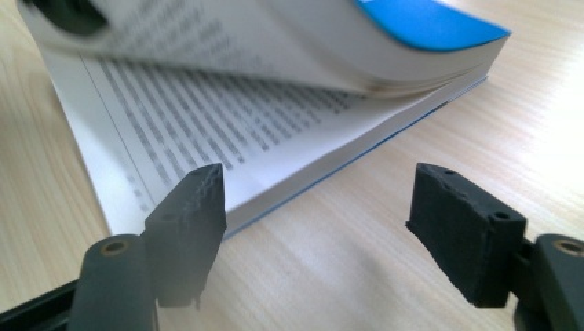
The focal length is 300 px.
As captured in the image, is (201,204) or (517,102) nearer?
(201,204)

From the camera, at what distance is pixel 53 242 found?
0.13 metres

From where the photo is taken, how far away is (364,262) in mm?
128

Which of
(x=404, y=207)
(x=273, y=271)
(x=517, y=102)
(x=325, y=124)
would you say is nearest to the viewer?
(x=273, y=271)

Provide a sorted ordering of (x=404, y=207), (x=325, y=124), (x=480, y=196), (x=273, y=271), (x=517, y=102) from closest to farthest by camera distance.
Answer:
(x=480, y=196) → (x=273, y=271) → (x=404, y=207) → (x=325, y=124) → (x=517, y=102)

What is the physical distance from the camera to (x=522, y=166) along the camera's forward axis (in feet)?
0.54

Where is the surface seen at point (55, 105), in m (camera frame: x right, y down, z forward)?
(-0.145, -0.038, 0.184)

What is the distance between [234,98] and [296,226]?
92 mm

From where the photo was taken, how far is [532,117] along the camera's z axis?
187mm

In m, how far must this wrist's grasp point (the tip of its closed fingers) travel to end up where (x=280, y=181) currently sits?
0.04

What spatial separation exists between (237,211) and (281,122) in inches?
2.43

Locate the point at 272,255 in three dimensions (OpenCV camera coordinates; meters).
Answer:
(-0.008, 0.038, 0.129)

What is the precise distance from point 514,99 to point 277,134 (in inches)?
6.33

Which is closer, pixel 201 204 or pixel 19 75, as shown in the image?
pixel 201 204

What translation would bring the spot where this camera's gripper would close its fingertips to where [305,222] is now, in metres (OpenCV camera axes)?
(-0.002, 0.018, 0.026)

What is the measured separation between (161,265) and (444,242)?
7.3 cm

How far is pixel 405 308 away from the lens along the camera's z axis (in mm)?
117

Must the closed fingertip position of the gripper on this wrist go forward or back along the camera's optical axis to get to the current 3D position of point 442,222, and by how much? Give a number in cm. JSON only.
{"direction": "back", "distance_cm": 3.0}

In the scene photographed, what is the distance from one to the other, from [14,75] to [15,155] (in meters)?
0.08

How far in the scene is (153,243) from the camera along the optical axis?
66 millimetres

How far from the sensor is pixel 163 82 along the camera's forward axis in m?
0.19

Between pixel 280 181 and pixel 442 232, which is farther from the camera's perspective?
pixel 280 181

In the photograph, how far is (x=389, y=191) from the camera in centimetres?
15.1

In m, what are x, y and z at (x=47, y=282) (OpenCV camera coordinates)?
(-0.098, 0.047, 0.120)

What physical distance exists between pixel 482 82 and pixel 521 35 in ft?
0.29

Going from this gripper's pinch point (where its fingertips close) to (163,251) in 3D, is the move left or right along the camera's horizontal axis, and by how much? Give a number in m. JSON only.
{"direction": "left", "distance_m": 0.037}

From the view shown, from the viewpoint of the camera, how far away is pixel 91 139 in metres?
0.16
